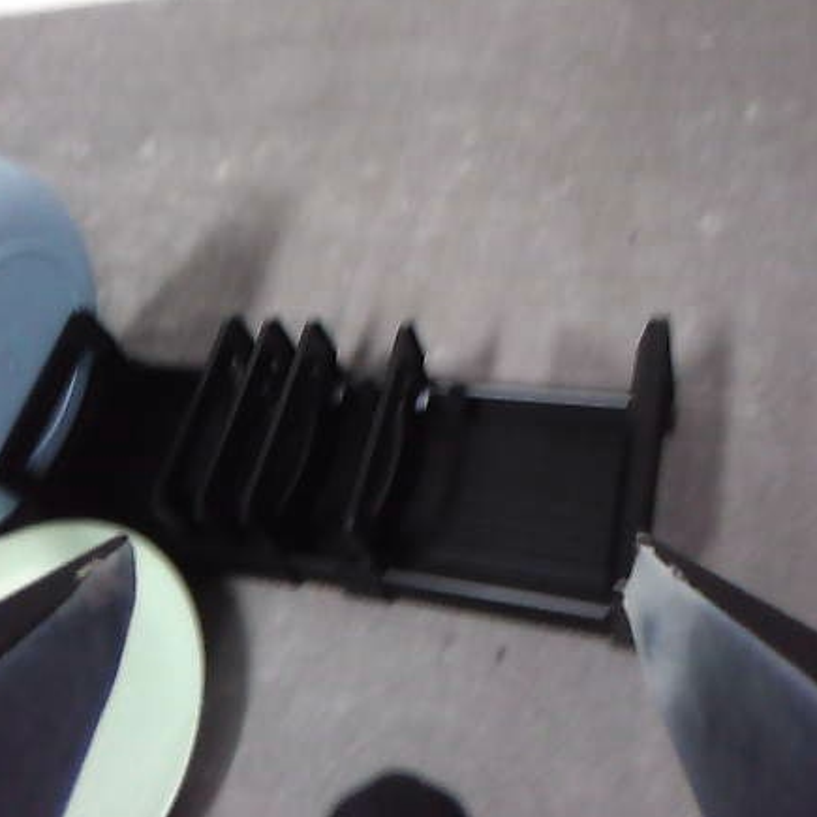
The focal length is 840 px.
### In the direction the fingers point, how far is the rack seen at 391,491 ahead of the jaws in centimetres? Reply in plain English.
Looks like 24 cm.

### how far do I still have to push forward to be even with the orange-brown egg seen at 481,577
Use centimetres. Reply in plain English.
I can't answer that: there isn't an orange-brown egg in the photo.

